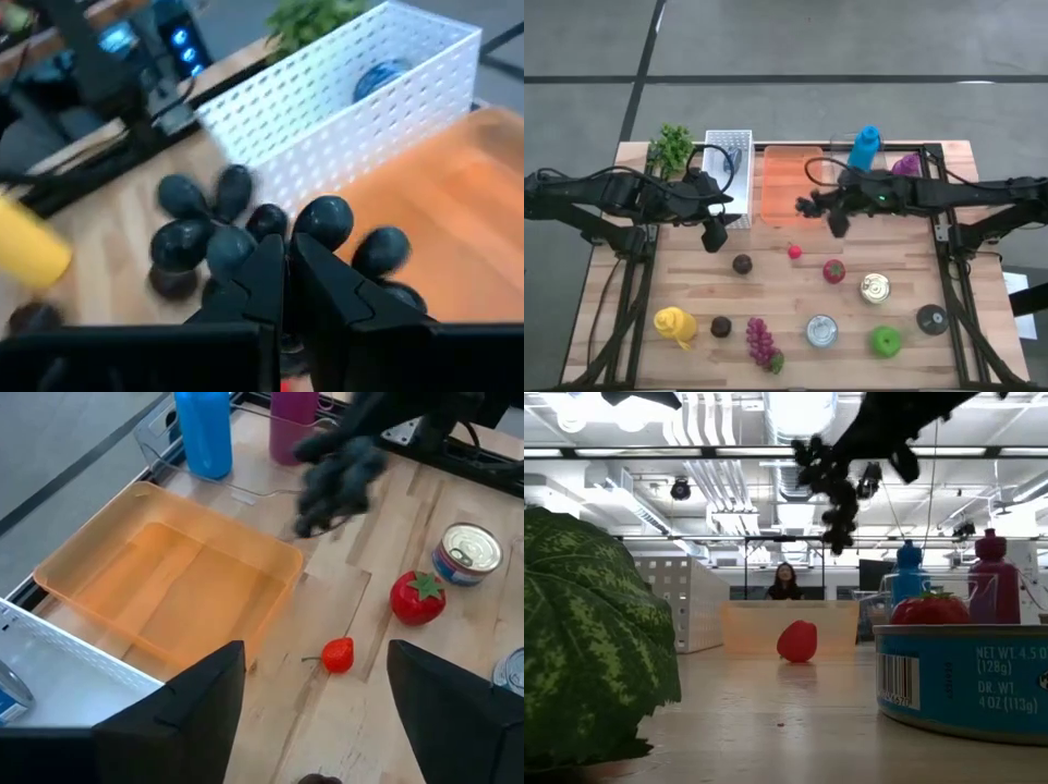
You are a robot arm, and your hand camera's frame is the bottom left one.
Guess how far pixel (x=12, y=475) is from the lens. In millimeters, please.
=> 1856 millimeters
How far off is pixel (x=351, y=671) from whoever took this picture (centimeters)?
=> 41.4 centimeters
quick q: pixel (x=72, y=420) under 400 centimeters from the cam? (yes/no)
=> yes
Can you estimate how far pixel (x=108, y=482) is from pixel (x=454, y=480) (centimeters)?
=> 168.5 centimeters
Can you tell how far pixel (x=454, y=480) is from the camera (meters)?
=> 0.599 meters
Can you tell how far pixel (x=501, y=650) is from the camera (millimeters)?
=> 429 millimeters
